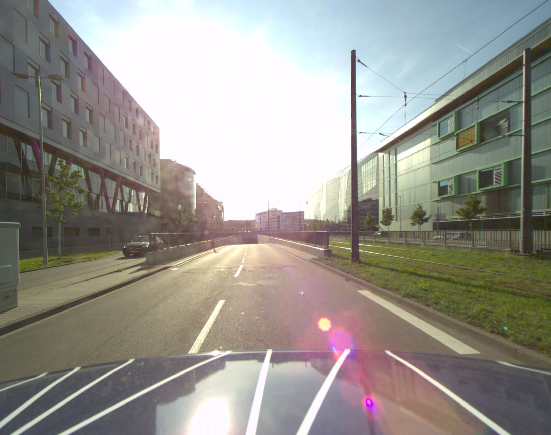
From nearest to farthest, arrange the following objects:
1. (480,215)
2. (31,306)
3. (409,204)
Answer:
(31,306), (480,215), (409,204)

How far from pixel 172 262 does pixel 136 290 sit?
274 inches

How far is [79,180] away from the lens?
15.1 meters

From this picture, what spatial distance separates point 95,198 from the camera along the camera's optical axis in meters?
35.4

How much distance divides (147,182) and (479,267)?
181ft

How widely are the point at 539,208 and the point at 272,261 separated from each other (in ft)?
119

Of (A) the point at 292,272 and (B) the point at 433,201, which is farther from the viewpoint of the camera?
(B) the point at 433,201

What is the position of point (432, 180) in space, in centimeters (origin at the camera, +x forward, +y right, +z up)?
(4604, 3044, 702)

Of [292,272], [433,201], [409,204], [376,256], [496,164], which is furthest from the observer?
[409,204]

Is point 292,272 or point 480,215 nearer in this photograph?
point 292,272

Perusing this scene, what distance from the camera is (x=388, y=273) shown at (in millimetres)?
8254

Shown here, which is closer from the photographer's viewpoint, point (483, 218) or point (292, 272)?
point (292, 272)

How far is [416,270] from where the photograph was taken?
8929 mm

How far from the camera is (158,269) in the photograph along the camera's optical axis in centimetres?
1049

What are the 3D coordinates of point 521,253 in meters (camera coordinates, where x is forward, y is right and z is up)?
(10.98, 11.56, -1.73)

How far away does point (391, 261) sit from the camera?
36.3 feet

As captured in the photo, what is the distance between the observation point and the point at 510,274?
774cm

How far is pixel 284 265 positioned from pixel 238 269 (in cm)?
232

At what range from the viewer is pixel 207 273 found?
31.8ft

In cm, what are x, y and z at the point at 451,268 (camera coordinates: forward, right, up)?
(930, 706, -208)

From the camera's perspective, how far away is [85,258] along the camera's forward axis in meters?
15.9

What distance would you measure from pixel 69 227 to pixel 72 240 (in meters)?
1.69

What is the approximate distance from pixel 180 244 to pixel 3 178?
67.1 feet
